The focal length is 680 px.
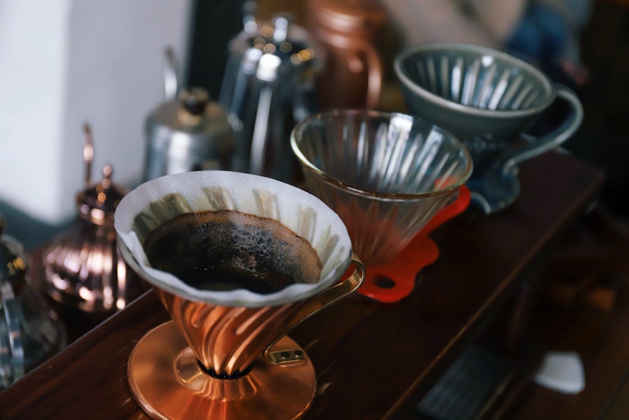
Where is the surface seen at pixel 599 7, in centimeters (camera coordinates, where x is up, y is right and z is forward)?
(71, 100, 239)

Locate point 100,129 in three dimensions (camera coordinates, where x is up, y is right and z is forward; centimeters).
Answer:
(13, -34, 109)

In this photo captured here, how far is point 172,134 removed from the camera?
2.59ft

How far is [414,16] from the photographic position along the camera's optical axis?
1.62 m

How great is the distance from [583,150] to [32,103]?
1323 mm

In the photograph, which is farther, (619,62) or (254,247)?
(619,62)

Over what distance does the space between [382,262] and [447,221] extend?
0.40 feet

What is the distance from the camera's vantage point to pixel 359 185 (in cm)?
53

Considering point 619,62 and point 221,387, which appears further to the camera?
point 619,62

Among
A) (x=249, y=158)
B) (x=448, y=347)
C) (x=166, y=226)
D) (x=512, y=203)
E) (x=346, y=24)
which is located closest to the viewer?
(x=166, y=226)

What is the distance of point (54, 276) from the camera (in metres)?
0.67

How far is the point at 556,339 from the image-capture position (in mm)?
905

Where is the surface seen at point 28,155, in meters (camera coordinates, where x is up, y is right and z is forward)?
(0.08, -0.44, 1.05)

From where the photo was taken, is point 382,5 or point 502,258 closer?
point 502,258

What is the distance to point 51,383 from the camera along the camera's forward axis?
381mm

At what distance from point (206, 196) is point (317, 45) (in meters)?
1.06

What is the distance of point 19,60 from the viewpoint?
98cm

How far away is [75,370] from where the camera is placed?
0.39 meters

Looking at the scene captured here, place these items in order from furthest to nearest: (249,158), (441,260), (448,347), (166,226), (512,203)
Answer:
(249,158)
(512,203)
(441,260)
(448,347)
(166,226)

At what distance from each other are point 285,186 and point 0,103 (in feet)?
2.64

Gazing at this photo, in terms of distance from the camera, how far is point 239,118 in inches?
44.6

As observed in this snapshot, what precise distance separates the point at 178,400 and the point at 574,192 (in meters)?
0.50

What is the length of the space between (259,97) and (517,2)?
38.1 inches
